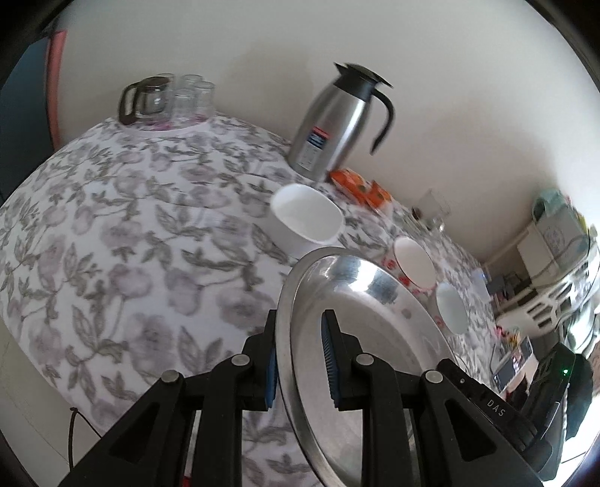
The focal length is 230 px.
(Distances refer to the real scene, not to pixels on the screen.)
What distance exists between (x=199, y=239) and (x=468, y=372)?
22.82 inches

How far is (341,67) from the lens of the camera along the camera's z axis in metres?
0.334

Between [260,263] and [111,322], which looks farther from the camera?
[260,263]

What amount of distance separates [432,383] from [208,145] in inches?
20.62

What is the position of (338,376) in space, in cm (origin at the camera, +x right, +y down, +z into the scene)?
(1.4, 4.2, 7.3)

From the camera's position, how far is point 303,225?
38.9cm

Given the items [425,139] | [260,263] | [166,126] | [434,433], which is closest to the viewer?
[434,433]

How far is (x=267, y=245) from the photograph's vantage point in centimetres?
34.2

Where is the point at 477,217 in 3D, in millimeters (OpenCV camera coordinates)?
(592, -135, 586)

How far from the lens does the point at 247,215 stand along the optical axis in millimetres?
360

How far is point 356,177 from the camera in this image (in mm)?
492

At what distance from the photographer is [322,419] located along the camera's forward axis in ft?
0.390

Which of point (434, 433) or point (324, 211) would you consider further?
point (324, 211)

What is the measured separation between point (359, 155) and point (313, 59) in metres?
0.294

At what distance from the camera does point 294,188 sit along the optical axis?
0.352 metres

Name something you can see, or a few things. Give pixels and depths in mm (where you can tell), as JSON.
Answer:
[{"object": "round stainless-steel plate", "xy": [360, 336]}, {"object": "black handle", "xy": [390, 114], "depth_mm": 358}, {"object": "floral tablecloth", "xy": [113, 232], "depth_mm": 246}, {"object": "white square-cornered bowl", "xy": [305, 218], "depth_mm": 390}]

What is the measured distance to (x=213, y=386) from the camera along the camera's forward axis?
0.202 ft

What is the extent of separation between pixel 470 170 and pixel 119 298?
82.9cm
